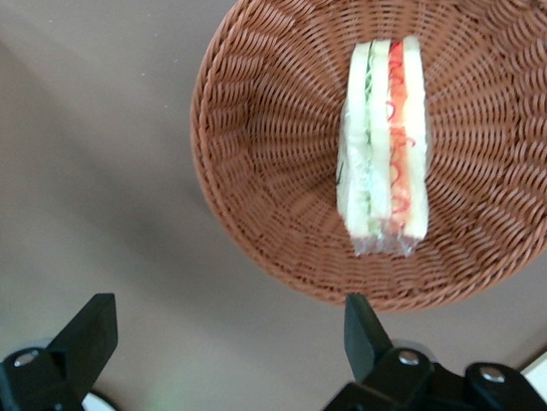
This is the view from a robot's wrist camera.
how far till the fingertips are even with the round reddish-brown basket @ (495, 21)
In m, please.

0.136 metres

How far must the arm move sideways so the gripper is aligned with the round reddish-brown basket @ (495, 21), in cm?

Right 17.8 centimetres

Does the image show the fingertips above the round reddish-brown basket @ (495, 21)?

No

